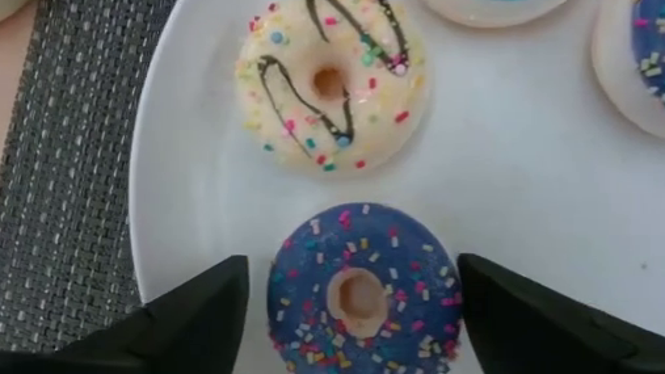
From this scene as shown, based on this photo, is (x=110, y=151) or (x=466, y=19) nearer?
(x=466, y=19)

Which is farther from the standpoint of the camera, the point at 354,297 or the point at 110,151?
the point at 110,151

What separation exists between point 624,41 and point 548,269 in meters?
0.06

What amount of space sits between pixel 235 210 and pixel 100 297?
5.5 centimetres

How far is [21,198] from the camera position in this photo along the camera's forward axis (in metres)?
0.13

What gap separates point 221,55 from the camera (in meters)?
0.11

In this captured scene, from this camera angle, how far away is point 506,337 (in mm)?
82

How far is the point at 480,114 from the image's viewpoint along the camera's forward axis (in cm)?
11.5

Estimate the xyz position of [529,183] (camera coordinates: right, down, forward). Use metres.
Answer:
(0.051, -0.001, 0.112)

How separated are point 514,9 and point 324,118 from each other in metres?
0.05

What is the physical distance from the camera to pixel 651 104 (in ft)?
0.32

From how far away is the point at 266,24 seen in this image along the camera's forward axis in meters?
0.11

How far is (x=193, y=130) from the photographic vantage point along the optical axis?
0.11 metres

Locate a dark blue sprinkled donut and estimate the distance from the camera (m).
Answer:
(363, 299), 0.092 m

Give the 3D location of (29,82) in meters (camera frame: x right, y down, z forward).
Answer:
(-0.101, -0.035, 0.137)

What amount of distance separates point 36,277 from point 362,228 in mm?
110

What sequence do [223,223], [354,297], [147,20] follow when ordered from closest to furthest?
[354,297], [223,223], [147,20]

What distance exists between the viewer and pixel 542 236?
11.0cm
